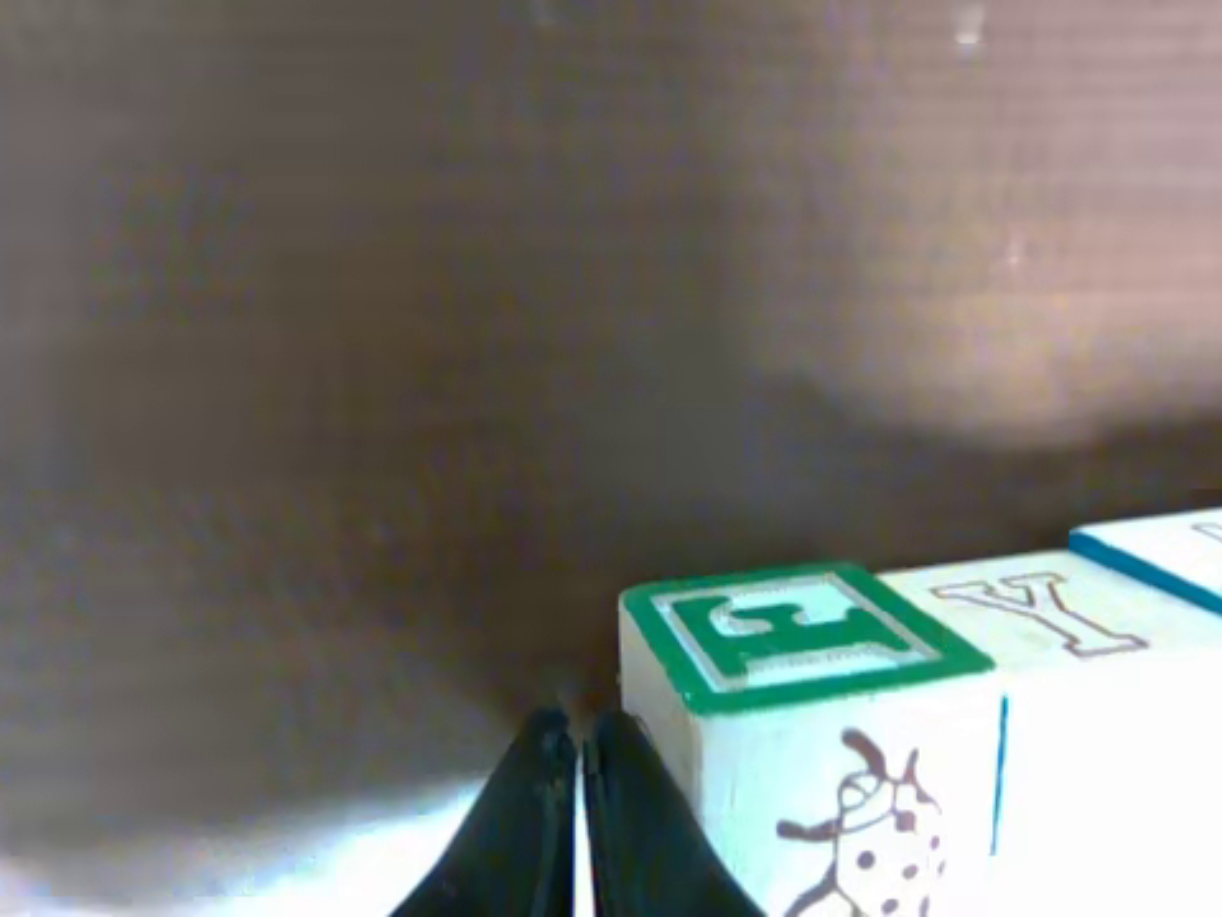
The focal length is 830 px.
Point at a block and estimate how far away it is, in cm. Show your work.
Position in the image: (810, 699)
Endpoints: (653, 739), (996, 739)
Apparent size = 996 - 653 = 343 px
Actual size ≈ 3.4 cm
Depth = focal length * actual size / apparent size = 830 * 3.4 / 343 = 8.2 cm
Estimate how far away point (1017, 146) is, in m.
0.10
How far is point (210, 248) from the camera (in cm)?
8.2
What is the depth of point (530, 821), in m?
0.07
